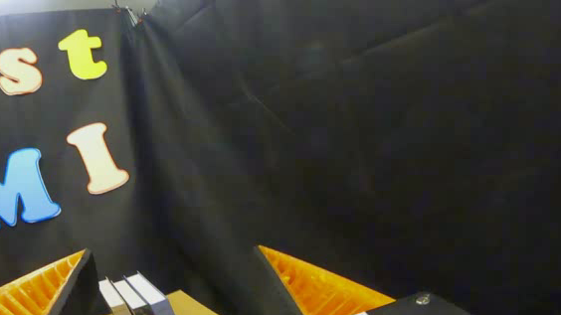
| camera range to pixel (307, 160) | 83 centimetres |
| pixel (76, 65) camera depth | 104 centimetres |
| sensor-to-pixel (197, 312) distance | 75 centimetres |
| nearest pick (pixel (199, 148), pixel (261, 20)) | Pixel (261, 20) |
| closer: pixel (141, 78) or pixel (245, 194) | Pixel (245, 194) |
| 3D dist pixel (199, 148) to pixel (141, 78) | 45 centimetres |
| Distance (pixel (261, 20), pixel (76, 65)) | 81 centimetres |
